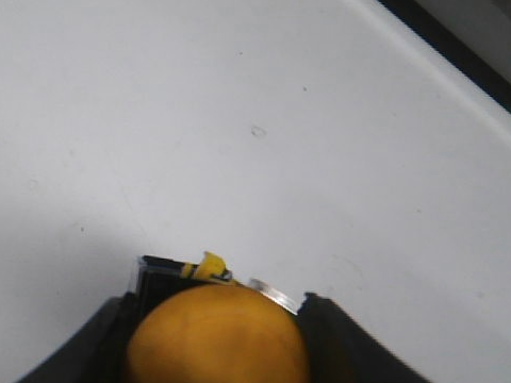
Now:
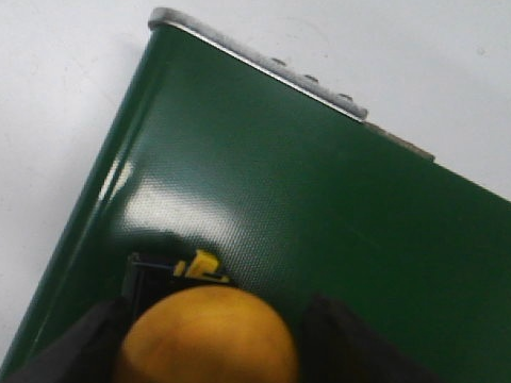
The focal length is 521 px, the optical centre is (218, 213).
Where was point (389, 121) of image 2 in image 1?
[404, 345]
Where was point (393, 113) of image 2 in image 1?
[408, 338]
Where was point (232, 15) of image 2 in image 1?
[291, 250]
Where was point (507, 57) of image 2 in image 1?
[499, 301]
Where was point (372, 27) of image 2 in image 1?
[396, 268]
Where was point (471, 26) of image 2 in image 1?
[472, 273]
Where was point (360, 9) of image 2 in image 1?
[388, 253]
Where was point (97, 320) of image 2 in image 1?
on the gripper
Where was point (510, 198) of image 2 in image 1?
out of view
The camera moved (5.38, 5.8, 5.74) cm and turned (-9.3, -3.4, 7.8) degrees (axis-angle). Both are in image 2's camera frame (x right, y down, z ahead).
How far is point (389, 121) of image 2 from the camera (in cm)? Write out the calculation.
In image 1: (404, 345)
Lens distortion: small
Corrected for the turn = (404, 345) rotated by (9.3, 3.4, -7.8) degrees = (445, 232)
Shift in y = 232 - 121 = 111 px
Pixels from centre = 232 - 213 = 19 px
Depth = (focal length * move down - pixels from centre * move ahead) / shift = (521 * 5.8 - 19 * 5.74) / 111 = (3021.8 - 109.06) / 111 = 2912.74 / 111 = 26.2 cm
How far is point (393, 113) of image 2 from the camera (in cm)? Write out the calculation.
In image 1: (408, 338)
Lens distortion: small
Corrected for the turn = (408, 338) rotated by (9.3, 3.4, -7.8) degrees = (449, 225)
Shift in y = 225 - 113 = 112 px
Pixels from centre = 225 - 213 = 12 px
Depth = (focal length * move down - pixels from centre * move ahead) / shift = (521 * 5.8 - 12 * 5.74) / 112 = (3021.8 - 68.88) / 112 = 2952.92 / 112 = 26.4 cm
